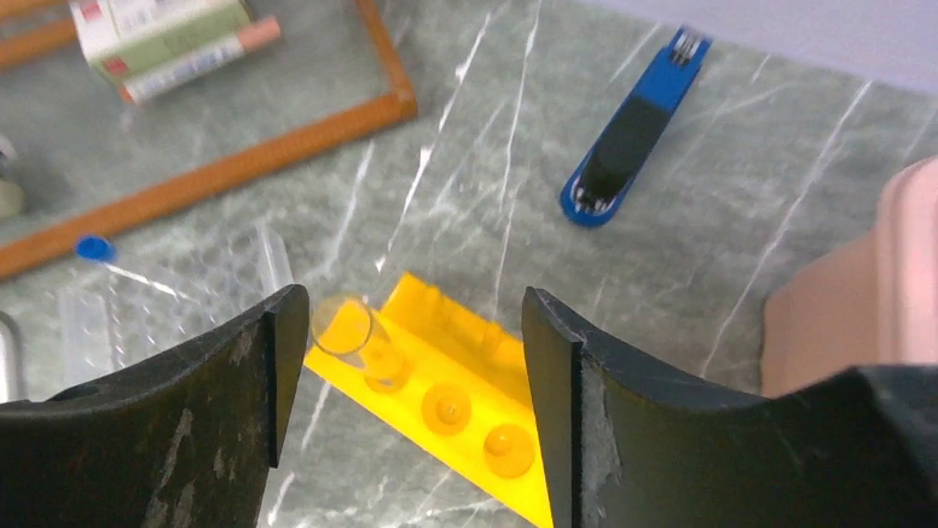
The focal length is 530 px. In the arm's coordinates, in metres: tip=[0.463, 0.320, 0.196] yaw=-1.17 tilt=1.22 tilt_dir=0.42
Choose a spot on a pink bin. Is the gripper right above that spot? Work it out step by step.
Pink bin: at (850, 315)
Where the gripper would land: (434, 348)
Gap right in the picture: about 0.180 m
Gap up in the picture: about 0.010 m
Picture right, in the arm's axes = (cos(yaw), sin(yaw)) = (cos(-1.17), sin(-1.17)) = (0.390, -0.921)
Picture up, in the arm's axes = (-sin(yaw), cos(yaw)) = (0.921, 0.390)
Move = gap right * picture right + gap up * picture up = 0.180 * (0.390, -0.921) + 0.010 * (0.921, 0.390) = (0.079, -0.162) m
Goal = tip + move = (0.463, 0.320) + (0.079, -0.162) = (0.542, 0.158) m
Distance to move = sqrt(0.079^2 + (-0.162)^2) = 0.180 m
Lined up (within 0.02 m)? 0.180 >= 0.02, so no
